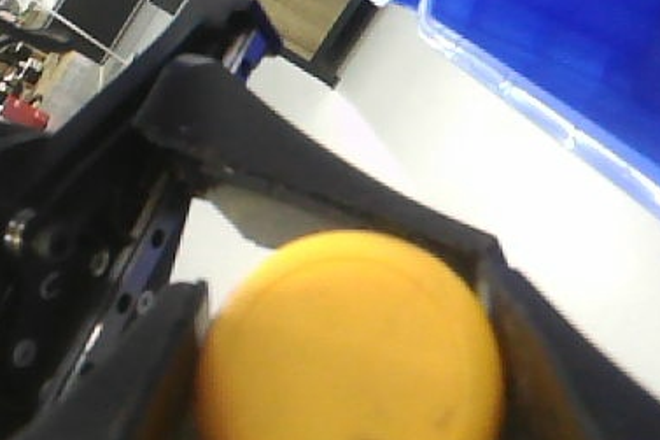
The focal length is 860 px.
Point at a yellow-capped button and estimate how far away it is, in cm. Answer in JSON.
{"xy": [351, 376], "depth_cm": 10.2}
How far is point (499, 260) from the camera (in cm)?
13.5
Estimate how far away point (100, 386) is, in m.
0.086
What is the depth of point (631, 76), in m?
0.583
